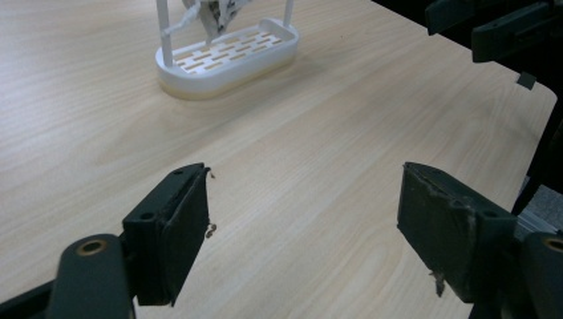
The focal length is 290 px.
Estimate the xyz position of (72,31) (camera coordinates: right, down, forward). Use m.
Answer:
(-0.216, -0.132, 0.296)

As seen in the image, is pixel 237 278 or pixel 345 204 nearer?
pixel 237 278

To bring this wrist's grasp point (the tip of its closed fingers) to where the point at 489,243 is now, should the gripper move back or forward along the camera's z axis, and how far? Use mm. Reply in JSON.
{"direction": "back", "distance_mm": 52}

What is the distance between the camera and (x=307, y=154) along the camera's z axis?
236 millimetres

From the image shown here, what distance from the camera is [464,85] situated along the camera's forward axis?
1.198ft

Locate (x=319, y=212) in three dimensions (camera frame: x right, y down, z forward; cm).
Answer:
(2.7, 3.7, 20.1)

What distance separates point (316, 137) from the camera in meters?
0.253

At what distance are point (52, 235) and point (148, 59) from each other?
7.55 inches

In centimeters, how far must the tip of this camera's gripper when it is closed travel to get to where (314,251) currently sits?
8.6

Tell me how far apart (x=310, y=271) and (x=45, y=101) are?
0.789 feet

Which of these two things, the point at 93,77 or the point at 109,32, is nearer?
the point at 93,77

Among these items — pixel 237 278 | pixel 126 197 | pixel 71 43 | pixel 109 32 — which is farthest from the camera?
pixel 109 32

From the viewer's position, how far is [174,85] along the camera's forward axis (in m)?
0.248

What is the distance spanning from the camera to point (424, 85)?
348 millimetres

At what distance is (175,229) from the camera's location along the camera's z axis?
0.219 feet

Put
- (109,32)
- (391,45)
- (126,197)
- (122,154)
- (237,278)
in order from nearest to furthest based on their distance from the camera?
(237,278) → (126,197) → (122,154) → (109,32) → (391,45)

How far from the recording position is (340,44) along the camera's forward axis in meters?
0.381

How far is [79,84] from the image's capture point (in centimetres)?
24.7

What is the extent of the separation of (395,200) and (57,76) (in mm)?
302

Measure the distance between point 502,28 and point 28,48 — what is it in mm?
383

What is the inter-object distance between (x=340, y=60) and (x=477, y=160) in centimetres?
18.5

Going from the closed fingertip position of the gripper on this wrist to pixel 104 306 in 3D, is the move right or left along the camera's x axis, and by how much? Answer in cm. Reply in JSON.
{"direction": "left", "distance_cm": 3.9}

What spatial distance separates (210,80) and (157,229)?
8.27 inches

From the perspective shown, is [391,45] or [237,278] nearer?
[237,278]

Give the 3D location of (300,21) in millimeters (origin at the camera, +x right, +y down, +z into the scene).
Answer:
(29, -194, 407)

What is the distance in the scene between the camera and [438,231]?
0.233ft

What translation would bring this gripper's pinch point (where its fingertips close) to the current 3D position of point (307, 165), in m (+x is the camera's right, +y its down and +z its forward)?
(0.011, -0.001, 0.116)
